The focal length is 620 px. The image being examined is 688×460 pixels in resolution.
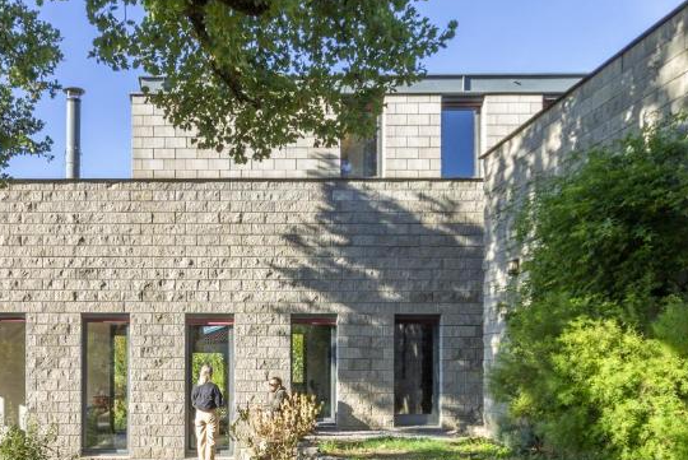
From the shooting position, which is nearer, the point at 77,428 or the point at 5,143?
the point at 5,143

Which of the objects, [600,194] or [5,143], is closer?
[600,194]

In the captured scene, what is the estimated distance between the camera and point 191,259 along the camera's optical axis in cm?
1052

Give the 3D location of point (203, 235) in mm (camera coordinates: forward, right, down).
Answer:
(10627, -2487, 95)

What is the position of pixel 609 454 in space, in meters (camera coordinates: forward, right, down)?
(5.93, 2.34, 2.04)

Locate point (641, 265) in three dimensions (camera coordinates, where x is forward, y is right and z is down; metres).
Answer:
(6.73, 2.86, 0.39)

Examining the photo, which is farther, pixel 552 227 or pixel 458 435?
pixel 458 435

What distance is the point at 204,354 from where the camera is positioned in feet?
34.8

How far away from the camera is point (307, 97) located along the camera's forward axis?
7.34m

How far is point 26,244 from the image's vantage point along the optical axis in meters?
10.0

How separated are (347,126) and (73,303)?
5663 millimetres

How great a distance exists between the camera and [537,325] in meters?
6.87

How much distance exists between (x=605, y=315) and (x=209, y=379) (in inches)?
211

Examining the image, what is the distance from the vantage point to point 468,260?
11.5 m

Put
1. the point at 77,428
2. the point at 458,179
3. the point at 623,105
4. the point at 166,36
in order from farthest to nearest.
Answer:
1. the point at 458,179
2. the point at 77,428
3. the point at 623,105
4. the point at 166,36

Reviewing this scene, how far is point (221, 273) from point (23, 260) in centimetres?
344

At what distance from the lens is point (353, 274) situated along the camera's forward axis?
11.0m

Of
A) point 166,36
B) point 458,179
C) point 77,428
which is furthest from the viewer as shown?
point 458,179

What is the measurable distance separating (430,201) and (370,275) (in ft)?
5.58

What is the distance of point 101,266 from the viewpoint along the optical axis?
33.4 feet

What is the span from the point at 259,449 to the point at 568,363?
483cm

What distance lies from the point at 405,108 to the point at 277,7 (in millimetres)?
7753

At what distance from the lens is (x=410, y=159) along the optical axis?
12927 mm
